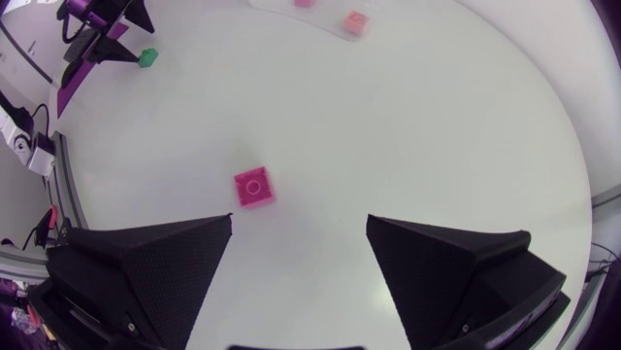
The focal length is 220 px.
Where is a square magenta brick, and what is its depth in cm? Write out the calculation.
Location: (255, 193)
Opposite edges: (237, 193), (270, 183)
Size in the image = √((270 − 237)² + (193 − 183)²) = 34 px
True size ≈ 3.3 cm
Distance = focal length × true size ÷ size in the image = 220 × 3.3 ÷ 34 = 21.4 cm
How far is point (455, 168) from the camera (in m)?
0.21
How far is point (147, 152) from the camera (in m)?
0.25
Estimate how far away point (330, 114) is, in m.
0.24
